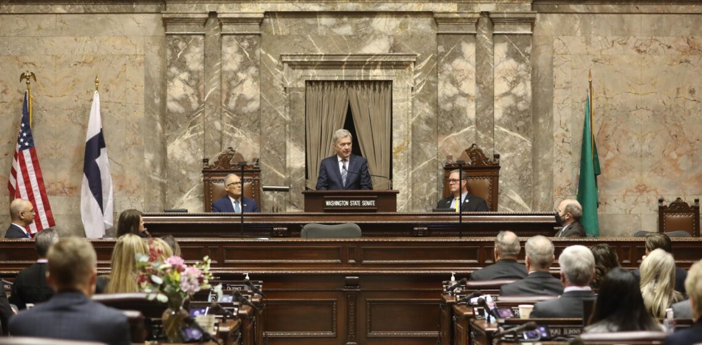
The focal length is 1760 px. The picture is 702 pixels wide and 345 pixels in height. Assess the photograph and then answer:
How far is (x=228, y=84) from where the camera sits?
82.3 feet

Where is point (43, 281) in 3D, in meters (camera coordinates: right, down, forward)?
(-2.25, 0.80, 12.89)

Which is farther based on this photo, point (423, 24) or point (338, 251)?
point (423, 24)

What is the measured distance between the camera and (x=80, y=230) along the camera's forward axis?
83.3 feet

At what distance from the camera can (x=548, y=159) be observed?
25.6 metres

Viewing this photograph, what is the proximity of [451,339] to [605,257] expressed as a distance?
276 cm

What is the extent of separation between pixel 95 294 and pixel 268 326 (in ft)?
20.4

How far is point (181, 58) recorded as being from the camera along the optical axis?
25109 millimetres

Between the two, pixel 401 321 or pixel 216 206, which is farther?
pixel 216 206

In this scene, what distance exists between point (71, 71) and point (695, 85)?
901 cm

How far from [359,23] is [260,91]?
5.63 feet

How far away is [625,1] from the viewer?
25.5m

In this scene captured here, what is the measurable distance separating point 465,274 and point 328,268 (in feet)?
4.06

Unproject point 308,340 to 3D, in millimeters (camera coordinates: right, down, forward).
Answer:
(-374, 1488, 15617)

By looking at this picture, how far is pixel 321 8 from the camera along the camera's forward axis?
25.1 metres

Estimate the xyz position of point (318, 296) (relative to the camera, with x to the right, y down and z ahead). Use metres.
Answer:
(-0.29, 1.11, 15.79)

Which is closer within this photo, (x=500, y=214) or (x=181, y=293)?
(x=181, y=293)

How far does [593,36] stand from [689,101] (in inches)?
66.0

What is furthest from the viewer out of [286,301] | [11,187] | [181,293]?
[11,187]

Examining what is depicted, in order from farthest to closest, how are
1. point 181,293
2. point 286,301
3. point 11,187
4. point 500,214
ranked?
point 11,187 → point 500,214 → point 286,301 → point 181,293

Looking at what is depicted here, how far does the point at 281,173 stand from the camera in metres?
25.2

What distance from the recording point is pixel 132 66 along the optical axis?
998 inches

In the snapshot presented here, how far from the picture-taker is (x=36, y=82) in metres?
25.2
